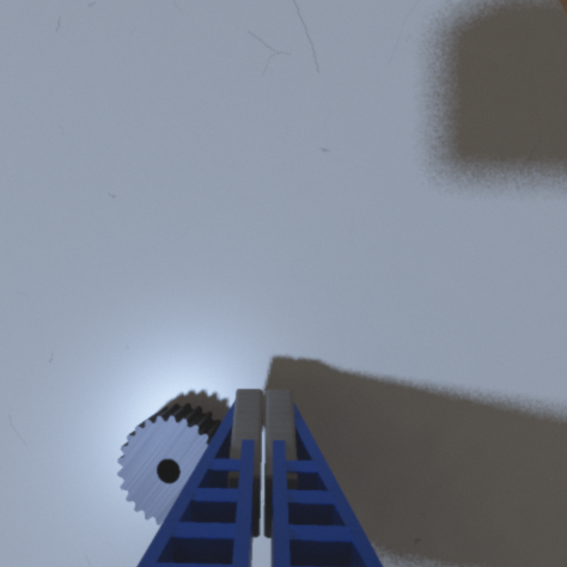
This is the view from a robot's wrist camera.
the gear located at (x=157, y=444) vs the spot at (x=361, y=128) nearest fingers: The gear located at (x=157, y=444).
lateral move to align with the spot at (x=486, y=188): 2.4 inches right.
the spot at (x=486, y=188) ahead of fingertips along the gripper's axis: 1.3 inches.
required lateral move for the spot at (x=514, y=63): Right.
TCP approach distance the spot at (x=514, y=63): 1.8 inches.
